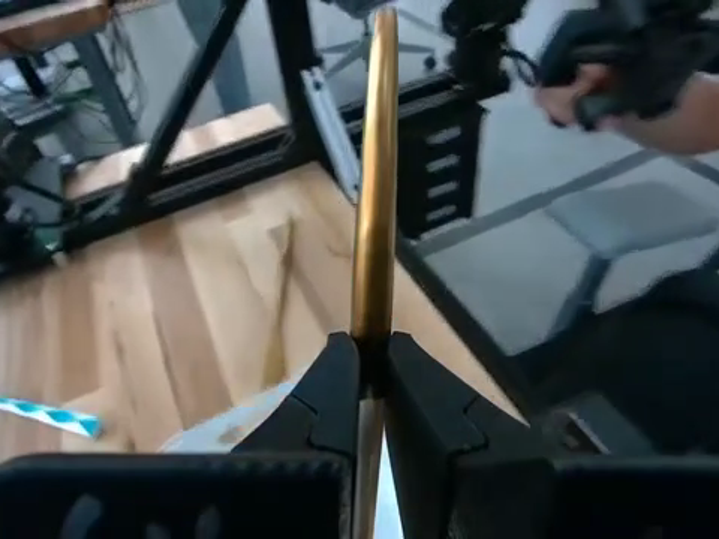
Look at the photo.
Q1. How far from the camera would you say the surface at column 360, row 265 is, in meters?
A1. 0.095 meters.

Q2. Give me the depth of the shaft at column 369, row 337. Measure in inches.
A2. 3.8 inches.

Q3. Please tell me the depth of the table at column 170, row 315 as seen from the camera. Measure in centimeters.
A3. 43.2 centimeters.

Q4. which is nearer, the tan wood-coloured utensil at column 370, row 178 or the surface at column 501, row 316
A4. The tan wood-coloured utensil at column 370, row 178.

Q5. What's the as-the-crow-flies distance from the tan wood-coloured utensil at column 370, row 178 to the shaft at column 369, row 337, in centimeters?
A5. 3.1 centimeters.

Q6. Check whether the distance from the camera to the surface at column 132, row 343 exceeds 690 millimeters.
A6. No.

